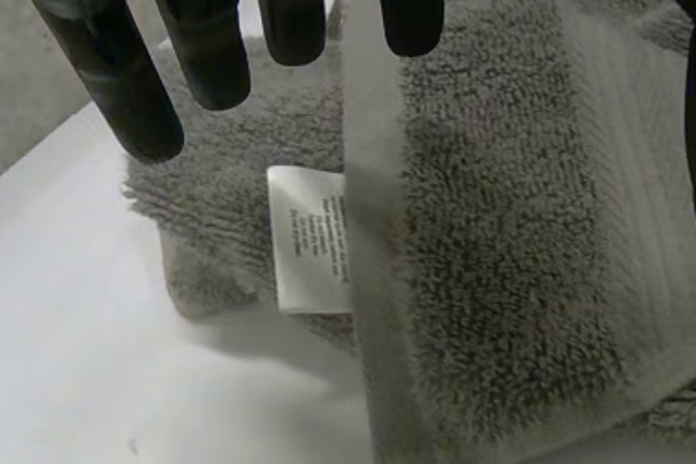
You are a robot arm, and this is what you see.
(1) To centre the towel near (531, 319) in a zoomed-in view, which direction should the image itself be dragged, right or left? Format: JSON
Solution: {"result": "left"}
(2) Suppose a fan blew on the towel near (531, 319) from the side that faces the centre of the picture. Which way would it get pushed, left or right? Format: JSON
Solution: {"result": "right"}
